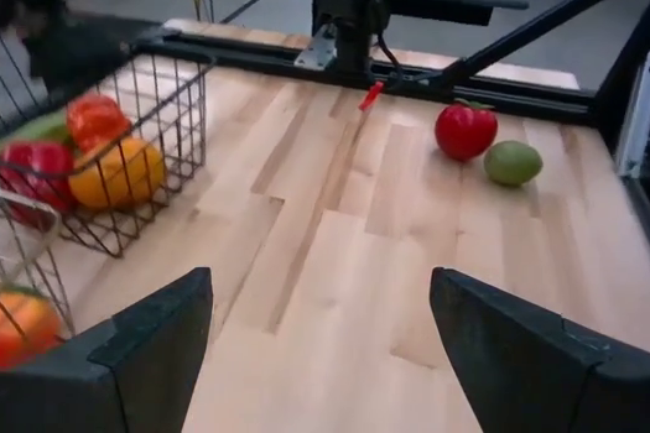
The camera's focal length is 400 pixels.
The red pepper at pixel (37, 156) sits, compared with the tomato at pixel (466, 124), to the left in the photo.
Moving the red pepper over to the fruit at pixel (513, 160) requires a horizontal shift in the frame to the right.
